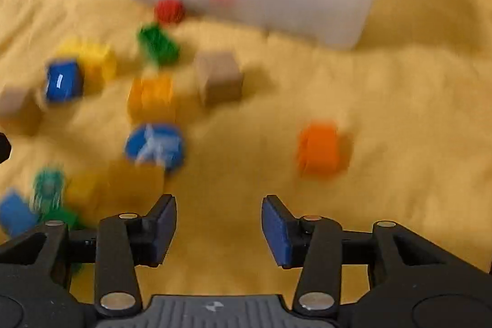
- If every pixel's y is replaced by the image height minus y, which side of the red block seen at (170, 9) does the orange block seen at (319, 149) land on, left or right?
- right
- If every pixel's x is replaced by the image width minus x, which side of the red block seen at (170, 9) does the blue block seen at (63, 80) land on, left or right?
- right
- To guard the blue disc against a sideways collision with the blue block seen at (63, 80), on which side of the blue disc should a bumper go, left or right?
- left
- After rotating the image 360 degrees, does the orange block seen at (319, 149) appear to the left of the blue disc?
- no
